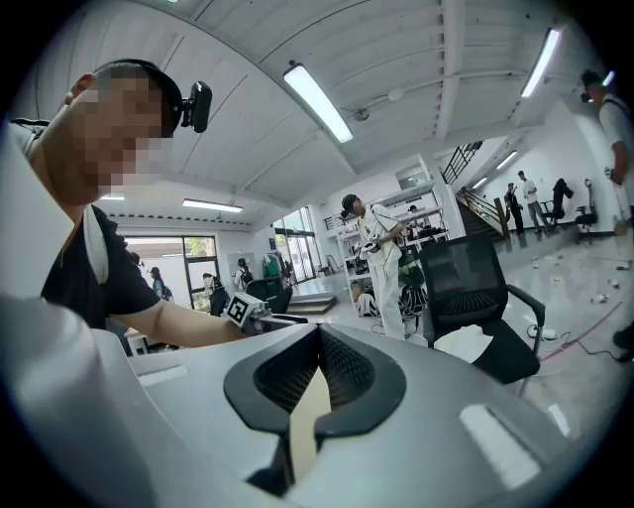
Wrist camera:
Pixel (307,239) is at a depth of 19 feet.
The range offset of pixel (225,220) beyond pixel (433,137) is 6 feet.
Along the camera's viewing axis, pixel (225,217) is 13 feet out.
